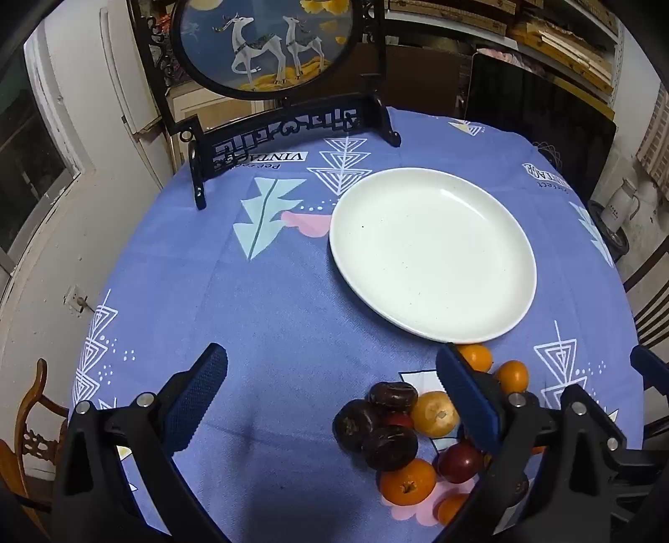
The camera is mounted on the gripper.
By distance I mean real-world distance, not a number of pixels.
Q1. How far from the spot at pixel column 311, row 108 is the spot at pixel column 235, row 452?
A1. It comes to 20.0 in.

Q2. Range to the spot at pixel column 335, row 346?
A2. The spot at pixel column 335, row 346 sits about 9.4 in away.

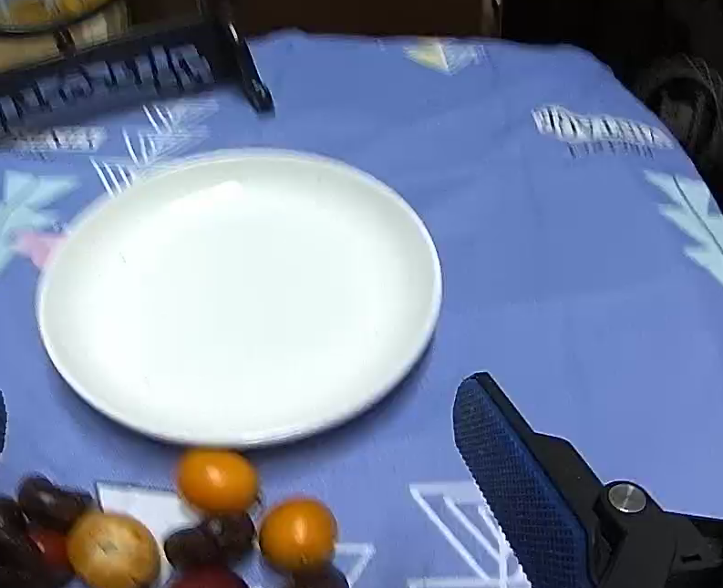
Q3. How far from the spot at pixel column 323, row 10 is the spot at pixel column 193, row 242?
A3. It comes to 37.4 in.

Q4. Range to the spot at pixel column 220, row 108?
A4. The spot at pixel column 220, row 108 sits about 22.2 in away.

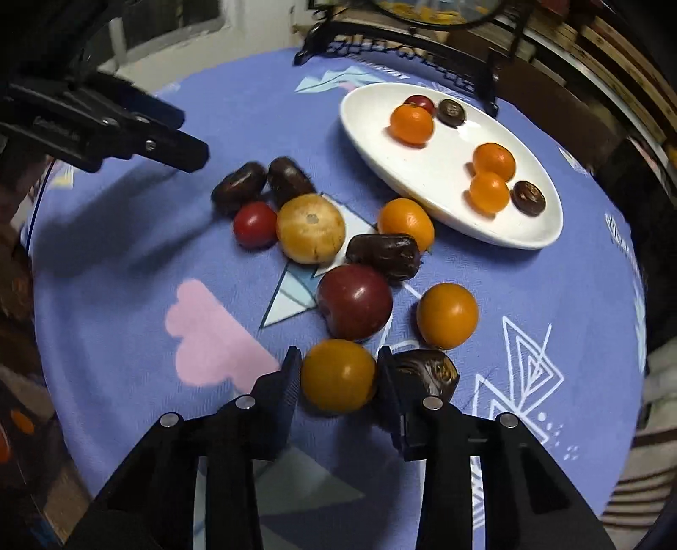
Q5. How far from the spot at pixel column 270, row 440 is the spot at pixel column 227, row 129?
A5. It comes to 11.2 in.

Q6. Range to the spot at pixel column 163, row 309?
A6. The spot at pixel column 163, row 309 sits about 5.3 in away.

